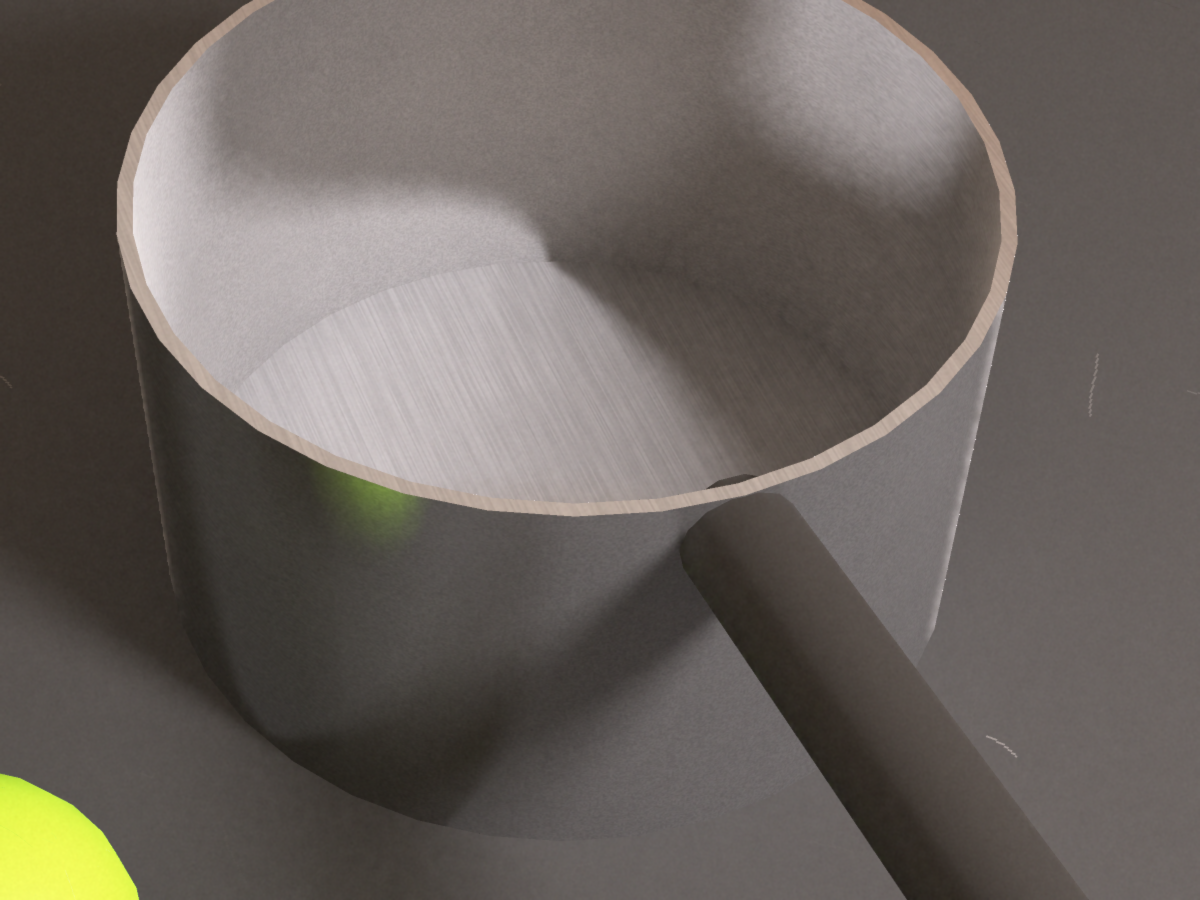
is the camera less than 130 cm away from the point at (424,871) Yes.
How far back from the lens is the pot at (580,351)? 65.0 cm.
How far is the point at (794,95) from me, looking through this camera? 61.7 cm.
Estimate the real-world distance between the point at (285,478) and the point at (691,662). 8.1 cm.
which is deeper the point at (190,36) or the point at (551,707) The point at (190,36).
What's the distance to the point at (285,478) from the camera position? 50.7 cm.
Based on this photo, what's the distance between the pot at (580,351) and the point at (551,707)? 13.8 cm.
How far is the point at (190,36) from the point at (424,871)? 26.4 cm.
